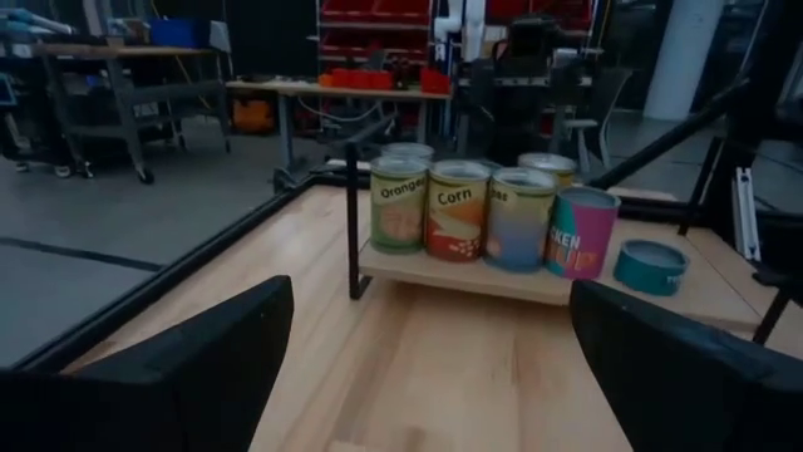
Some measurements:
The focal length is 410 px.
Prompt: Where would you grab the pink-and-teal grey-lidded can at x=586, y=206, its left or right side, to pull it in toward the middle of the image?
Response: left

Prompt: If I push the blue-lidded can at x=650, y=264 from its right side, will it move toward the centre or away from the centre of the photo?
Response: toward the centre

